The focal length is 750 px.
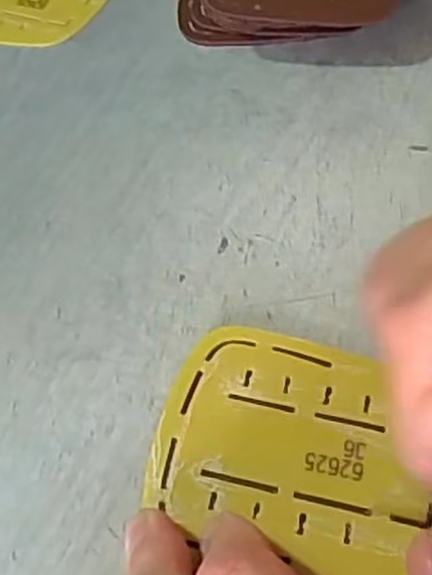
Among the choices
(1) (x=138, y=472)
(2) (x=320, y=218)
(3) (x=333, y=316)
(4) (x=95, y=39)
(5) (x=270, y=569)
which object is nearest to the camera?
(5) (x=270, y=569)

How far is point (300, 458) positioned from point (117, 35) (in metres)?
0.22

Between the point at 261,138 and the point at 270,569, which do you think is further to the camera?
the point at 261,138

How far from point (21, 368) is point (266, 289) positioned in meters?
0.08

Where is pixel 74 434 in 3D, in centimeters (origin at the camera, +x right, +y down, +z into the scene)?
(-4.2, 4.3, 22.4)

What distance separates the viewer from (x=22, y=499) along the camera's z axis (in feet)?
0.70

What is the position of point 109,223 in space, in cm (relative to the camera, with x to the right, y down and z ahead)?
(-3.9, -2.4, 27.3)

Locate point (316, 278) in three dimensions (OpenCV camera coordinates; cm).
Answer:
(3.4, -0.3, 25.0)

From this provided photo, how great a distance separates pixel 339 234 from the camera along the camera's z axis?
10.31 inches

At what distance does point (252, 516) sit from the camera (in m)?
0.20

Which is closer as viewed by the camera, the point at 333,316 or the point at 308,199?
the point at 333,316

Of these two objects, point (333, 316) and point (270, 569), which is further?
point (333, 316)

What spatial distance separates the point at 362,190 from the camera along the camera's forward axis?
0.27 meters

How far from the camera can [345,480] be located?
206 mm

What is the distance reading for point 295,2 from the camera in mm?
310

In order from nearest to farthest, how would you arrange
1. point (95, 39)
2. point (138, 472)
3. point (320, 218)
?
point (138, 472) < point (320, 218) < point (95, 39)

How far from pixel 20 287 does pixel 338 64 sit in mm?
164

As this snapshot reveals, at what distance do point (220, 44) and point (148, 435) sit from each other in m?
0.19

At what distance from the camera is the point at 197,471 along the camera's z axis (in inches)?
8.29

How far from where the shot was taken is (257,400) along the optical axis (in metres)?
0.22

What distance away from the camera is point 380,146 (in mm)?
285

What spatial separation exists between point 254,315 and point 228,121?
3.77 inches

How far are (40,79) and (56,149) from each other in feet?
0.16
